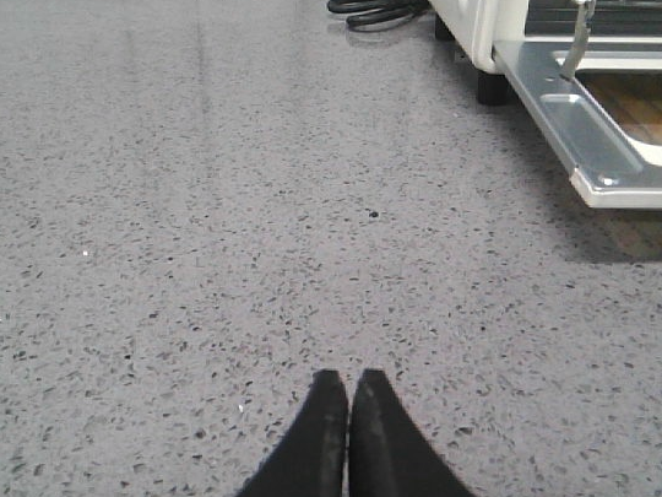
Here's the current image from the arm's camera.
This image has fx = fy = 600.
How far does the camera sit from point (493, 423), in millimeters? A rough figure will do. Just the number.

170

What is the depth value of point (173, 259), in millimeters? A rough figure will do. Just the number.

234

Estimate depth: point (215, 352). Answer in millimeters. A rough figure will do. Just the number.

193

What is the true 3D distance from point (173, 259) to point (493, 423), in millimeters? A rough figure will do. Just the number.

132

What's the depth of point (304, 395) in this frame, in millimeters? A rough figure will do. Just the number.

179

